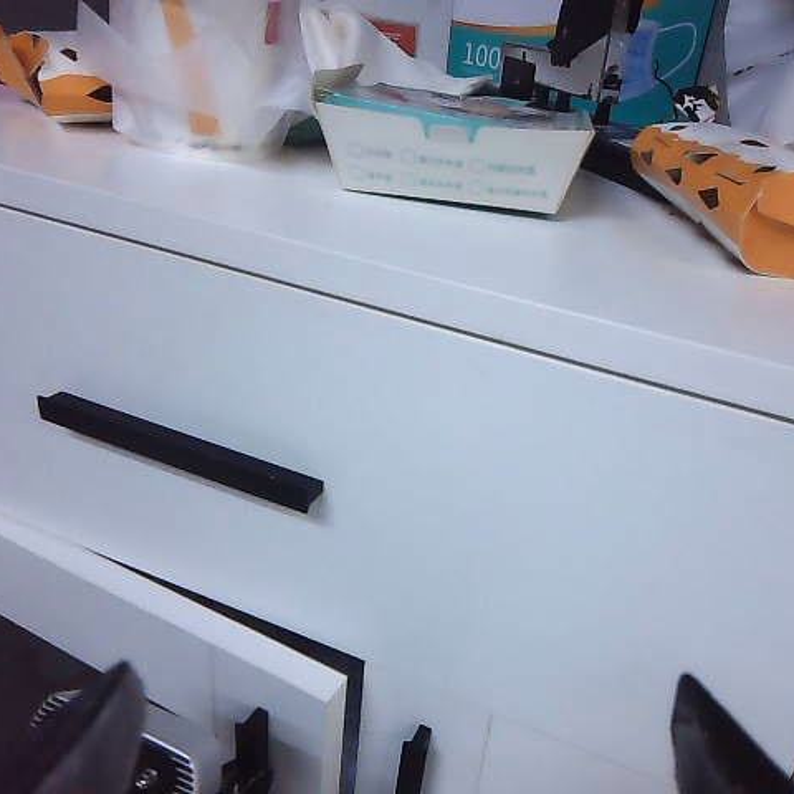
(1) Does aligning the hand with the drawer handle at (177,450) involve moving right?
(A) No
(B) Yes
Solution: (A)
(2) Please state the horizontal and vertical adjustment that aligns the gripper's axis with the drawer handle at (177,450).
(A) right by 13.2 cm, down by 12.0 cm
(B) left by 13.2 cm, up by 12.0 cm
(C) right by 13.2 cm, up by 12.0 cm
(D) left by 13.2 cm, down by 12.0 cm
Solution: (D)
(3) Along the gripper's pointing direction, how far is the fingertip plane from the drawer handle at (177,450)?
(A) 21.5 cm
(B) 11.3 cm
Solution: (A)
